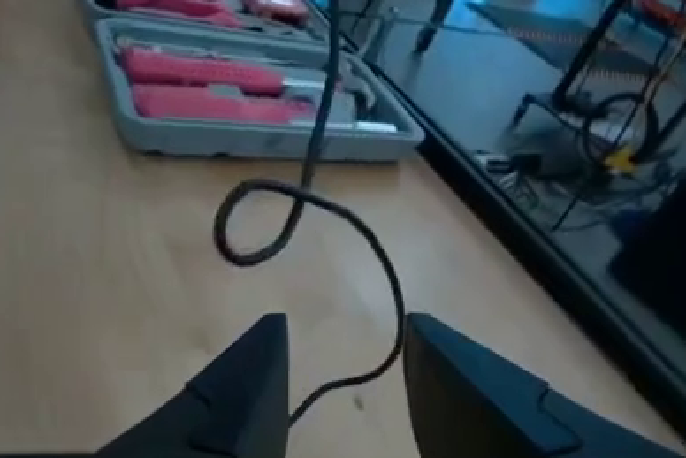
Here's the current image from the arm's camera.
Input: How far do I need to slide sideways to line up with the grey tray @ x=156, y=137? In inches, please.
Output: left by 3.3 inches
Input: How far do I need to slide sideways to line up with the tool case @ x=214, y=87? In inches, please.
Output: left by 2.4 inches
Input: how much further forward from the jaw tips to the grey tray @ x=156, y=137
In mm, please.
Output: about 210 millimeters
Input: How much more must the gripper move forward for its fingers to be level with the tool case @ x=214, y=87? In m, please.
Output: about 0.274 meters
